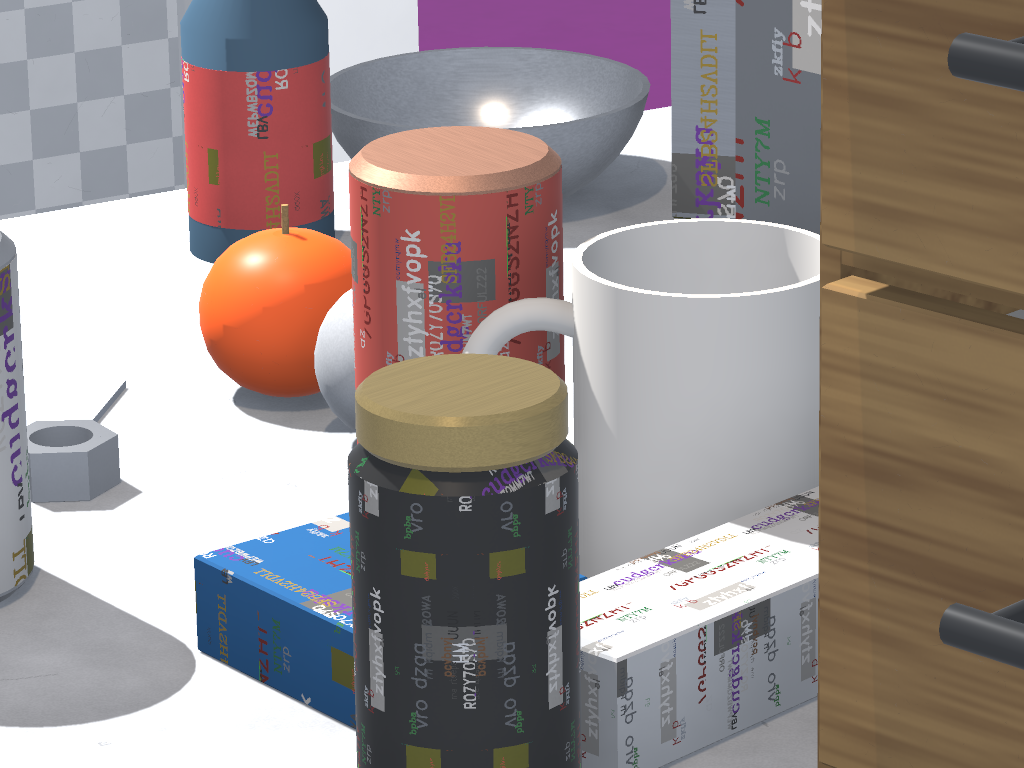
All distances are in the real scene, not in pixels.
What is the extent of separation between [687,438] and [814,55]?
135 millimetres

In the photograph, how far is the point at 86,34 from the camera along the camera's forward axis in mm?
3042

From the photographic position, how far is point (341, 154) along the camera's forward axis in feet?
10.666

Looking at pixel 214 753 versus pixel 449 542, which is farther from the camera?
pixel 214 753

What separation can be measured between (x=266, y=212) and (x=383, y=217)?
32.1cm

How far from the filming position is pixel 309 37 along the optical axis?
5.300 feet

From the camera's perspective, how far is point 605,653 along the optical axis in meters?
1.161

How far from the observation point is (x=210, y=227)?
1.635m

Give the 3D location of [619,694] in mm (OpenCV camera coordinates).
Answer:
(29, 84, 1161)

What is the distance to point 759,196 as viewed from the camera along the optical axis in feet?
4.439

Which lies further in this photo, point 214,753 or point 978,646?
point 214,753

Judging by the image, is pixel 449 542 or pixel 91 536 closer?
pixel 449 542

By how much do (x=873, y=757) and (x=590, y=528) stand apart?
179 mm

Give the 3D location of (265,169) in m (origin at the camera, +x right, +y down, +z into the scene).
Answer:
(-0.093, -0.081, 1.621)

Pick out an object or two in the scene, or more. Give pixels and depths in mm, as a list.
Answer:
- jar (465, 566): 1102 mm
- mug (683, 377): 1262 mm

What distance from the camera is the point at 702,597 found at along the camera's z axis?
1199 millimetres

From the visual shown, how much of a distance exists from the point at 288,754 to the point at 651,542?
14.7 centimetres

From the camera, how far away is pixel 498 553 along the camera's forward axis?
3.618 ft
